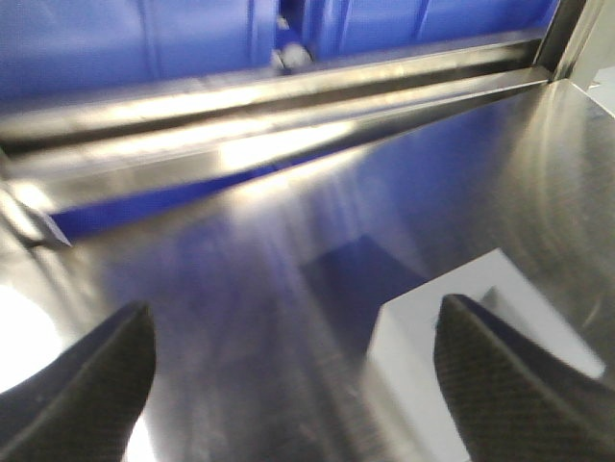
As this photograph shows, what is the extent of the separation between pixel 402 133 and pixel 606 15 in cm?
23.0

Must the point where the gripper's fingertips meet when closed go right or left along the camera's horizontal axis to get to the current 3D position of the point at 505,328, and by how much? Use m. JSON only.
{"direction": "right", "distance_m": 0.044}

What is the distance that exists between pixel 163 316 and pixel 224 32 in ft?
0.852

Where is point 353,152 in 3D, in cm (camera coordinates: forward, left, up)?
(48.3, -5.7, 5.9)

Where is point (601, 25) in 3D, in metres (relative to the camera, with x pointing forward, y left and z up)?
(0.488, -0.311, 0.189)

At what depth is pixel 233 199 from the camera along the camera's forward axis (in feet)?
1.447

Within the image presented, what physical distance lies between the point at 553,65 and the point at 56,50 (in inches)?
20.31

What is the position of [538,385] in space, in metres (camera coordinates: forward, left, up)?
(0.079, -0.040, -0.029)

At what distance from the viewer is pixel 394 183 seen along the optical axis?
1.490ft

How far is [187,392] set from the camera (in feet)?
1.091

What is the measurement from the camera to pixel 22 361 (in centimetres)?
34.9

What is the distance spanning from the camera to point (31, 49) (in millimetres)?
392

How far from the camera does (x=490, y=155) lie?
1.567ft

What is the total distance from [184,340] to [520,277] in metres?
0.239

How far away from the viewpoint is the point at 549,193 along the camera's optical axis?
44.4 cm

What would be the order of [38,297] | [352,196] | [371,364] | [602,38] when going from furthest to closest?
[602,38] > [352,196] > [38,297] > [371,364]

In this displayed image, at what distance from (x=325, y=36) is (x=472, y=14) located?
0.568 feet

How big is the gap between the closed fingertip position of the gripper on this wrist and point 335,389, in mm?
234

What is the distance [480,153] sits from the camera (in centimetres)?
48.0

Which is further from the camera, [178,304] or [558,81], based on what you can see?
[558,81]

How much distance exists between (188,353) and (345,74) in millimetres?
299

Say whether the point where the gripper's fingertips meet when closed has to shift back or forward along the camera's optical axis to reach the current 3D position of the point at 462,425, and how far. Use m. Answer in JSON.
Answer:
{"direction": "back", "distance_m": 0.022}

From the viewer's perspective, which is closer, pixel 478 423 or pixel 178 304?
pixel 478 423

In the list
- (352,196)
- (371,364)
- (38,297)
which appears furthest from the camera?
(352,196)

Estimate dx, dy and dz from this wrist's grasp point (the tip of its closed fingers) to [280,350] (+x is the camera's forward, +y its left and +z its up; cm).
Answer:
(22.9, 1.3, -7.3)

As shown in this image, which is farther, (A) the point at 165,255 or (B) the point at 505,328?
(A) the point at 165,255

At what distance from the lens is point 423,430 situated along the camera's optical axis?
0.311m
